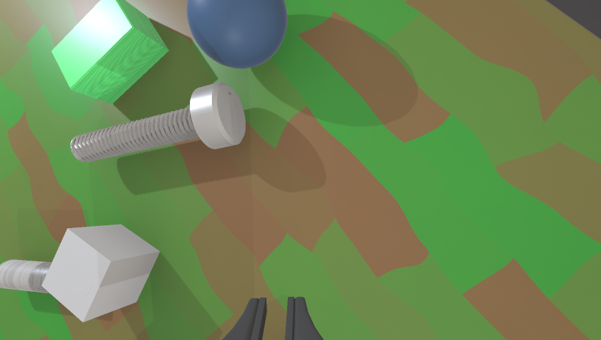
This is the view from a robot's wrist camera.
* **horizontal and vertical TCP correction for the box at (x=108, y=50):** left by 0.116 m, up by 0.101 m
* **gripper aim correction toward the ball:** left by 0.024 m, up by 0.104 m
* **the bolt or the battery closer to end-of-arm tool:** the bolt
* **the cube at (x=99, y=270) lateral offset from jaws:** left by 0.108 m
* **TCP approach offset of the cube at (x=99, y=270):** 0.072 m
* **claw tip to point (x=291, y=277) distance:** 0.085 m
